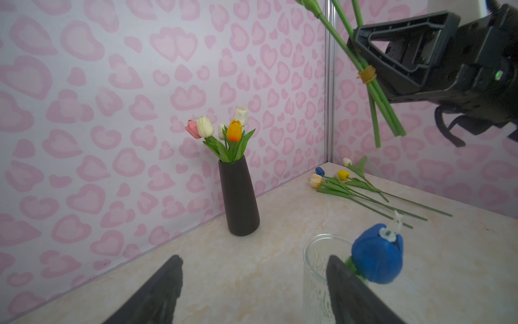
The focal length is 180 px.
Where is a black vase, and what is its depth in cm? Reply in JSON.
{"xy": [241, 212], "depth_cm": 49.1}
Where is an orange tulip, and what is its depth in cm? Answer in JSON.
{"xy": [234, 132], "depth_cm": 37.4}
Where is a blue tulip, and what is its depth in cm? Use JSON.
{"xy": [376, 255], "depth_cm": 12.7}
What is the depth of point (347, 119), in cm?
79.0
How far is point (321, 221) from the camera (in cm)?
52.7
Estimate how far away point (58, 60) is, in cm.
37.7
